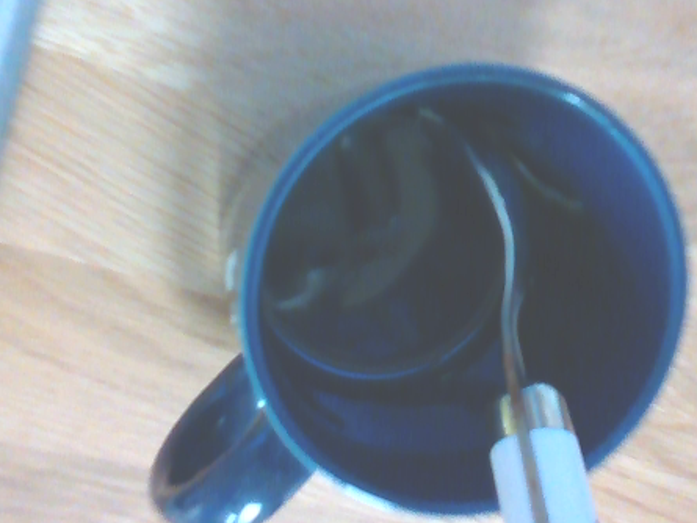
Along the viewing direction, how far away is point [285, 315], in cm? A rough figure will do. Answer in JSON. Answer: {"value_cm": 22}
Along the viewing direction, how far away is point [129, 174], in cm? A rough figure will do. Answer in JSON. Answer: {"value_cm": 24}
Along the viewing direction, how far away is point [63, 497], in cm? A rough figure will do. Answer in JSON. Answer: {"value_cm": 26}
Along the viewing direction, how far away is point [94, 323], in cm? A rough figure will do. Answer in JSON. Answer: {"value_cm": 25}
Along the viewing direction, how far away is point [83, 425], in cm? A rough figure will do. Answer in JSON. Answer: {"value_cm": 25}
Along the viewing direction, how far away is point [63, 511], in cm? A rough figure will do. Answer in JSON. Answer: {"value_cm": 26}
